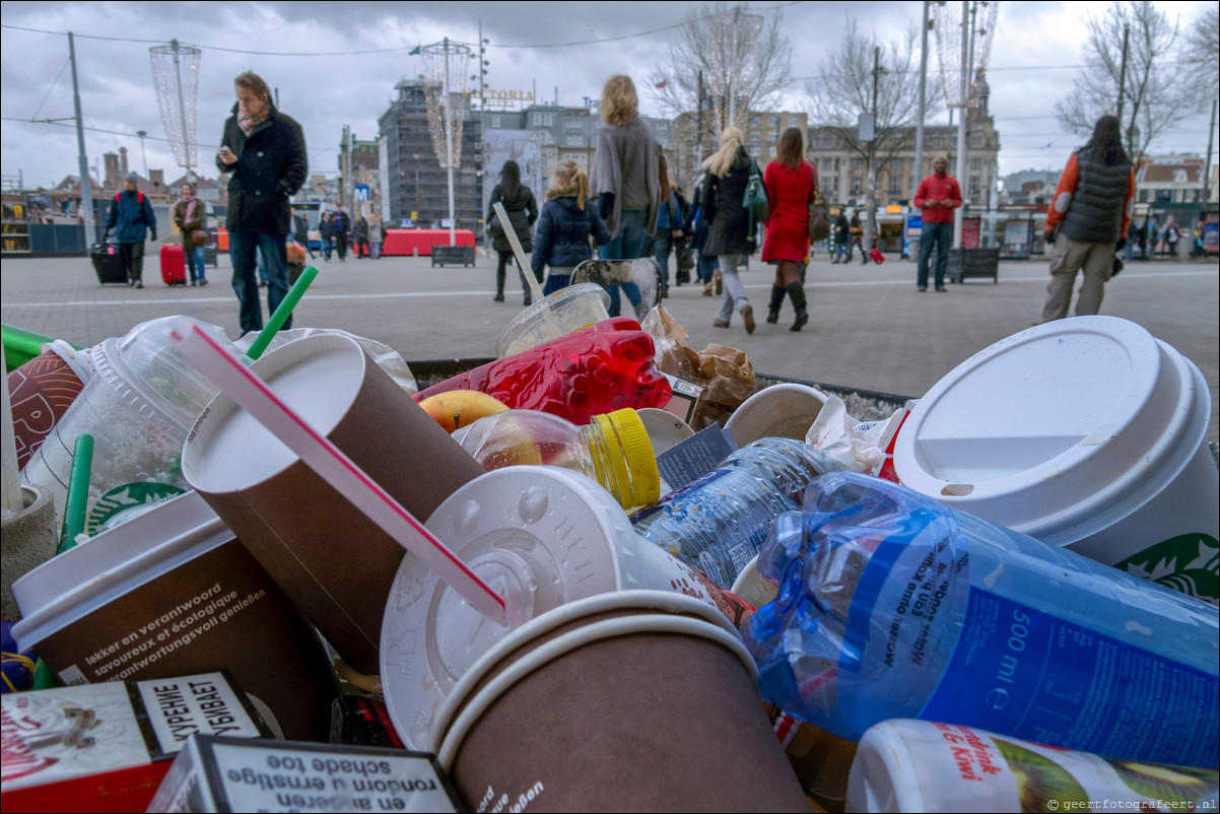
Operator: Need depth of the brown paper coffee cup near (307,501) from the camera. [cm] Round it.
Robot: approx. 35 centimetres
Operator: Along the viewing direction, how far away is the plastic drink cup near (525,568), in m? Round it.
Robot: approx. 0.34 metres
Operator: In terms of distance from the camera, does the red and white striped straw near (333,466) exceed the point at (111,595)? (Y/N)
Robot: N
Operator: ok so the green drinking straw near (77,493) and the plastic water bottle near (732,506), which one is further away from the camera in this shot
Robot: the plastic water bottle
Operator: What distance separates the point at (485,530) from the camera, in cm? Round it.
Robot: approx. 36 centimetres
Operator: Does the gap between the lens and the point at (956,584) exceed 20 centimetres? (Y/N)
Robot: Y
